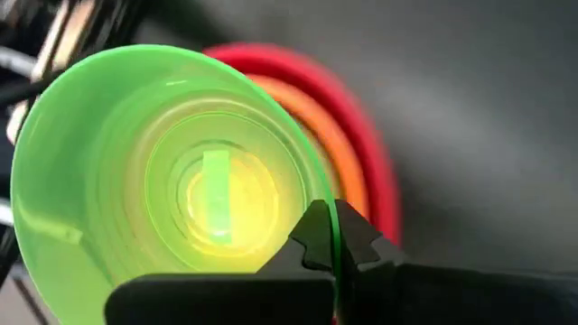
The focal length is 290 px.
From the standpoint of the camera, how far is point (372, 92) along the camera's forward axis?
1.002 ft

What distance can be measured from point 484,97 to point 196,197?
25.8cm

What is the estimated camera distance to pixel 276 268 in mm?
60

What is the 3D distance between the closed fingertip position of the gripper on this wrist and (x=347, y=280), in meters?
0.039

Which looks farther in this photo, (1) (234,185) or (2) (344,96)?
(2) (344,96)

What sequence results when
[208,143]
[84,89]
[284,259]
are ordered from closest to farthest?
[284,259] < [84,89] < [208,143]

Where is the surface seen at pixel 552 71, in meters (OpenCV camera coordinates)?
(0.218, -0.077, 0.242)

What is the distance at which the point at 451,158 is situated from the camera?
267 millimetres

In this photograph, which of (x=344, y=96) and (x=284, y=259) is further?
(x=344, y=96)

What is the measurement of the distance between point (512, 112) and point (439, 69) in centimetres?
7.3

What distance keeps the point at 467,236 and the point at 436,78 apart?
0.148 meters

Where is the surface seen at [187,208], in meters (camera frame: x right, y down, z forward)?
(-0.058, 0.025, 0.165)

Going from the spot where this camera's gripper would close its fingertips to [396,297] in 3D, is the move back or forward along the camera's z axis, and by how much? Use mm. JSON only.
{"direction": "back", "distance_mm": 63}

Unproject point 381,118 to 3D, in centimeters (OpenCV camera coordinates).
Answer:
(9.3, -4.6, 29.8)

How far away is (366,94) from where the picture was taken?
12.12 inches

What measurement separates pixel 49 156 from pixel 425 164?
0.912 feet

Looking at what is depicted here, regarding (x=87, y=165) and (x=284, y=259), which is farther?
(x=87, y=165)

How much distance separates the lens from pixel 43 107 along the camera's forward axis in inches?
4.87

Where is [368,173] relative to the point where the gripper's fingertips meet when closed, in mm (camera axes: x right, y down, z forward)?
(43, -12, 91)

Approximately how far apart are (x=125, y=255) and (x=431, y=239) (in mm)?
243

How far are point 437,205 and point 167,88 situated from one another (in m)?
0.243

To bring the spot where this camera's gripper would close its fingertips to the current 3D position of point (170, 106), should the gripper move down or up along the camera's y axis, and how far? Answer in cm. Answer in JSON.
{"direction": "up", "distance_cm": 4.7}

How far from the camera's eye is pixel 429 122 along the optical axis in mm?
279

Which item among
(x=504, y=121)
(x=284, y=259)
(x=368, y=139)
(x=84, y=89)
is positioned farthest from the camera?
(x=504, y=121)

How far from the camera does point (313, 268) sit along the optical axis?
6.0cm

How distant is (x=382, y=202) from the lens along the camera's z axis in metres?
0.192

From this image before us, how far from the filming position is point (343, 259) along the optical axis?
74mm
